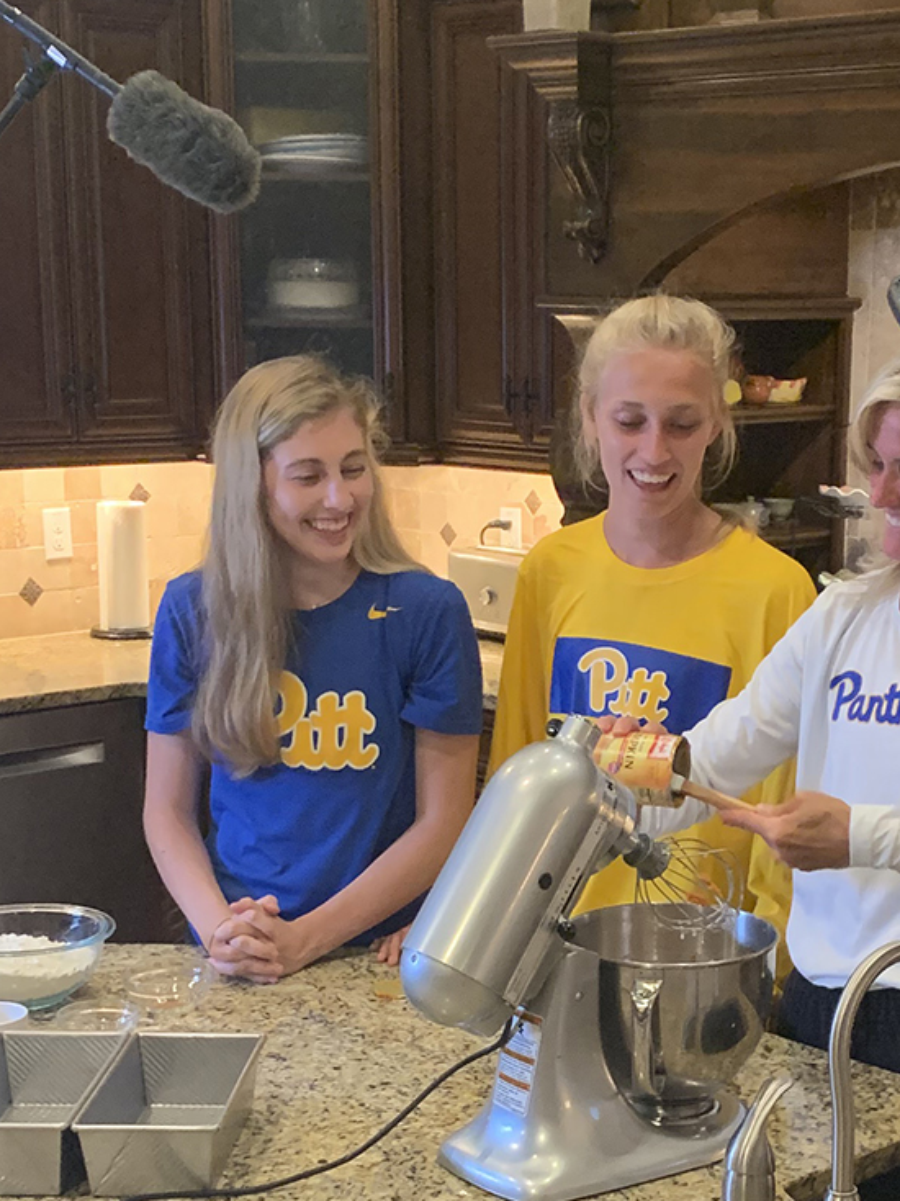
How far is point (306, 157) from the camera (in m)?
3.891
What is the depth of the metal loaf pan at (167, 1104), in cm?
144.2
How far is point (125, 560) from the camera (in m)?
4.055
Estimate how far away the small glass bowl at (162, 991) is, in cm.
181.2
